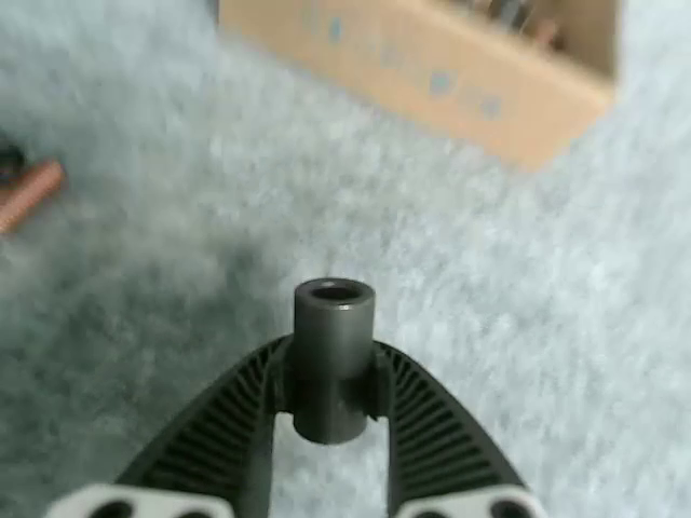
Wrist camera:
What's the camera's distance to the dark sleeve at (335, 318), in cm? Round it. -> 10 cm
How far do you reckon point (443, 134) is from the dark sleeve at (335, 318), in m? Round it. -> 0.14 m
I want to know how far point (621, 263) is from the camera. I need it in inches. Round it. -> 9 in
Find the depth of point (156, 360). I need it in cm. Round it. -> 15 cm
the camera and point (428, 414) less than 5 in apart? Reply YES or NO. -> YES
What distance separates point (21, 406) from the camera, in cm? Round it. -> 13 cm
